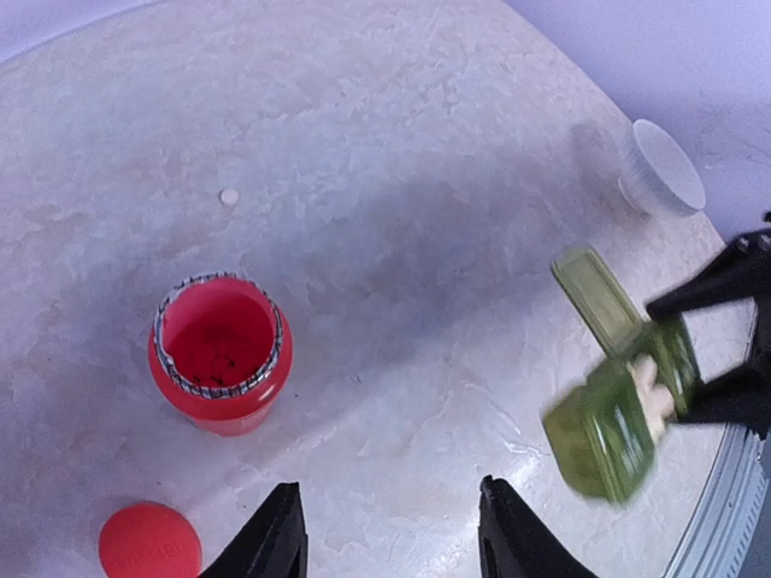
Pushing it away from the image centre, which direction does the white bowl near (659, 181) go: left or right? Right.
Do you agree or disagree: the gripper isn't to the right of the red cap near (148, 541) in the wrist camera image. Disagree.
